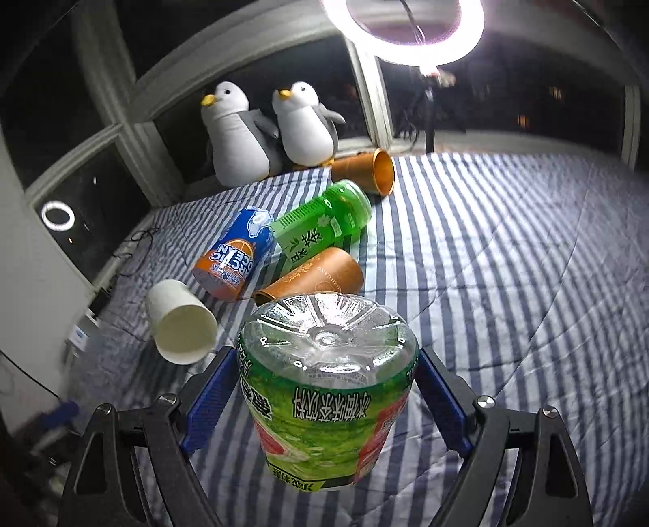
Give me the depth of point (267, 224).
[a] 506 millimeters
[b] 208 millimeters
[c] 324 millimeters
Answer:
c
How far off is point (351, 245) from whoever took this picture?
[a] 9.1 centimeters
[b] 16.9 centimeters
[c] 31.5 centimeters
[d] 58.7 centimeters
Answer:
c
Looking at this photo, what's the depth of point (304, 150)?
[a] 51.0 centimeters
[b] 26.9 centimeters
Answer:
a
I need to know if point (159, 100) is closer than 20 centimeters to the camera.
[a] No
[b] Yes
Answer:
a
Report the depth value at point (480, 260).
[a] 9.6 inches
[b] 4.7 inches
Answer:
a
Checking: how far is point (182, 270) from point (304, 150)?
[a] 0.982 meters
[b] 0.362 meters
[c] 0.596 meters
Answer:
b
